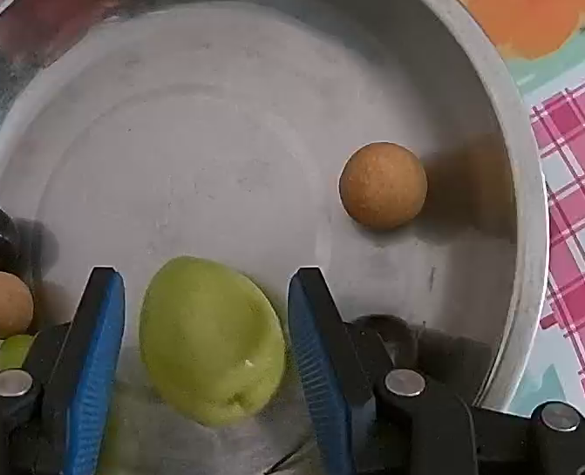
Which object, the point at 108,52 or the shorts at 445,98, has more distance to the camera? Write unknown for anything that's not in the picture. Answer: unknown
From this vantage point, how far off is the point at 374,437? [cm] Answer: 7.8 cm
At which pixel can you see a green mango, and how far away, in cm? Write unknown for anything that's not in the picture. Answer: 210,349, 11.5 cm
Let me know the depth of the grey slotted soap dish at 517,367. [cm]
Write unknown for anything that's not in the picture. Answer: unknown
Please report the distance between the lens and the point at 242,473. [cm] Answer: 15.9 cm
